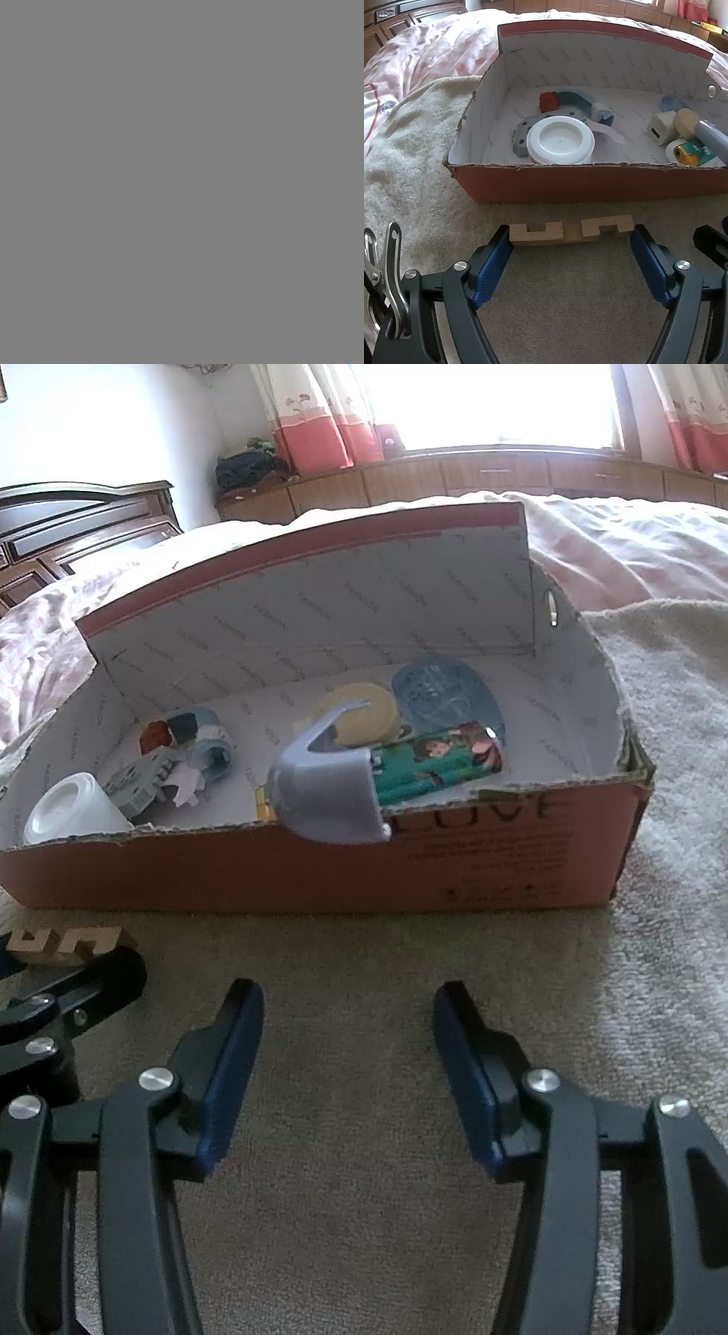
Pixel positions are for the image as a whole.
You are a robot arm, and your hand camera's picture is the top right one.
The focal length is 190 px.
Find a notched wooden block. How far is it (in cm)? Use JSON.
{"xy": [569, 232], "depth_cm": 11.0}
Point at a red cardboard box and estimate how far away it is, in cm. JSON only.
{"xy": [604, 182], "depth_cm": 11.2}
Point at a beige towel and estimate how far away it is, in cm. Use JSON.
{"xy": [418, 154], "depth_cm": 15.4}
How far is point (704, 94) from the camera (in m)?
0.208
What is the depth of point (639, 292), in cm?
10.6
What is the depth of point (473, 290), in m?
0.060
